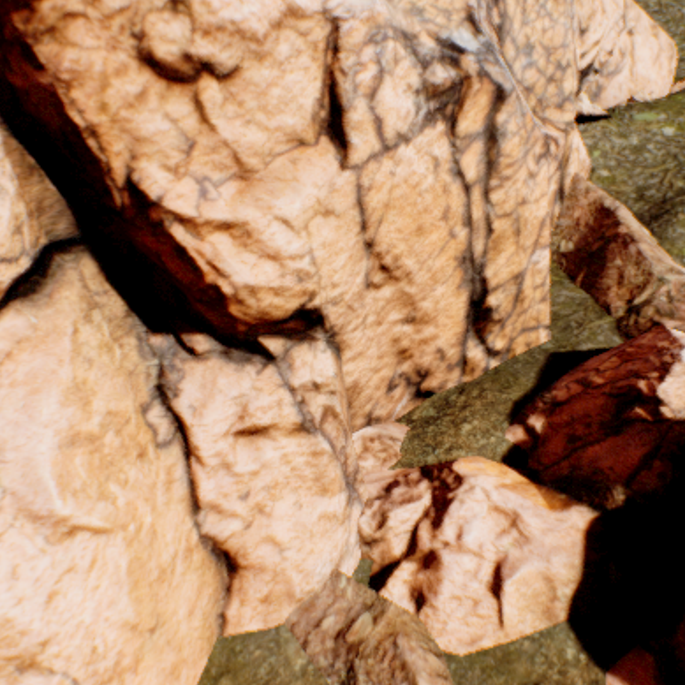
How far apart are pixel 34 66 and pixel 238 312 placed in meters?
6.24

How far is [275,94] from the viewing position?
1325cm

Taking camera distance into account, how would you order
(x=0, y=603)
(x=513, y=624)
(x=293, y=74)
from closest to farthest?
1. (x=0, y=603)
2. (x=293, y=74)
3. (x=513, y=624)

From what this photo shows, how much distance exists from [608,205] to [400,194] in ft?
57.8

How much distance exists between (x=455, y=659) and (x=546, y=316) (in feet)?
45.0

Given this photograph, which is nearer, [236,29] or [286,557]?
[236,29]

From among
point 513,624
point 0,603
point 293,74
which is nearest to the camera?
point 0,603

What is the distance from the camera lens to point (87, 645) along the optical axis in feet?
40.1

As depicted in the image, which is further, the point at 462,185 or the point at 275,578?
the point at 462,185

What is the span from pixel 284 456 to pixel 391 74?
10.2m

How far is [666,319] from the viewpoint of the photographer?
22119 millimetres

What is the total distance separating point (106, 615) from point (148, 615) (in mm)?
998

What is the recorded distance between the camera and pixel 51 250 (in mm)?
14284

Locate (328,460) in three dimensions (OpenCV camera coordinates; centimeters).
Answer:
(-31, 323, 1552)

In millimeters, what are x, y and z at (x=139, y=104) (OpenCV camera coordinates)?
(-4137, -4954, 12314)

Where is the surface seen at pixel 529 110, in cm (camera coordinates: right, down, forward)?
(581, -716, 1688)

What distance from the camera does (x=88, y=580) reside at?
40.4ft

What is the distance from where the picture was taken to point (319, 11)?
1358cm

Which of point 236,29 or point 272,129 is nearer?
point 236,29

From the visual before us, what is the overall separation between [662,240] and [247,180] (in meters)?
22.0

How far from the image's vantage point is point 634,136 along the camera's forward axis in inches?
1292

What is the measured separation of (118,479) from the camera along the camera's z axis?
539 inches

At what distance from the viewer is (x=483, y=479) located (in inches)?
659
